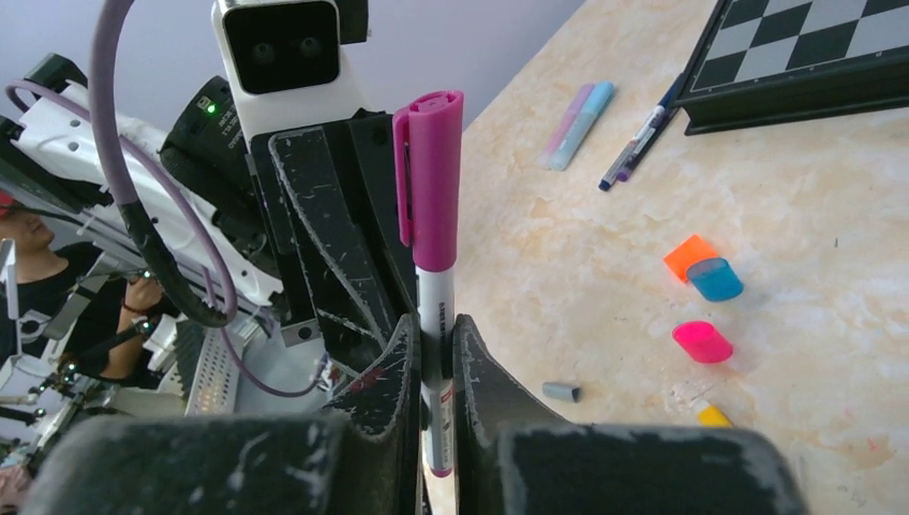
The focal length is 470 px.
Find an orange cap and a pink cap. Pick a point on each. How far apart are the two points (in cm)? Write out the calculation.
Orange cap: at (696, 251), depth ~ 33.7 cm
Pink cap: at (427, 122), depth ~ 9.2 cm
Offset across the image ~ 18.3 cm
Depth offset = 33.7 - 9.2 = 24.5 cm
Straight-line distance = sqrt(offset across the image**2 + depth offset**2) = sqrt(18.3**2 + 24.5**2) = 30.6 cm
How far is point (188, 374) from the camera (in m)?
0.900
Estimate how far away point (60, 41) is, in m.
0.617
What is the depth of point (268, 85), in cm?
18.3
